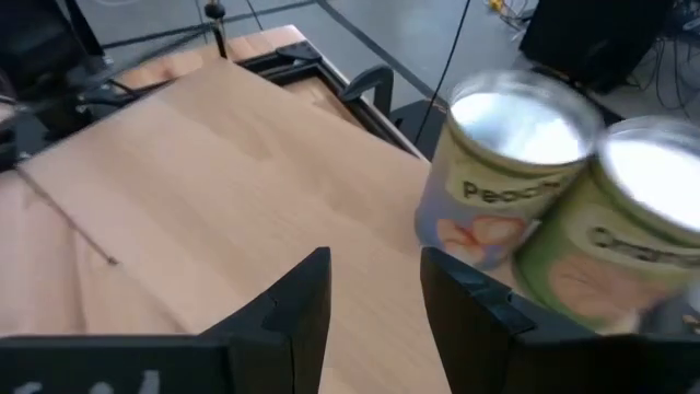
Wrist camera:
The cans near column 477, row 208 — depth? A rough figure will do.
171 mm
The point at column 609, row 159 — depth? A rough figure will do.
146 mm
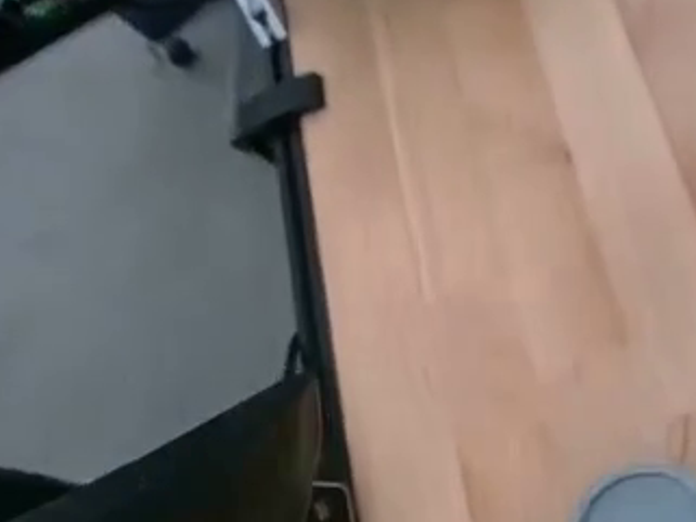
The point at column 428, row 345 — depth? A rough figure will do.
354 mm
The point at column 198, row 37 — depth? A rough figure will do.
1730 mm
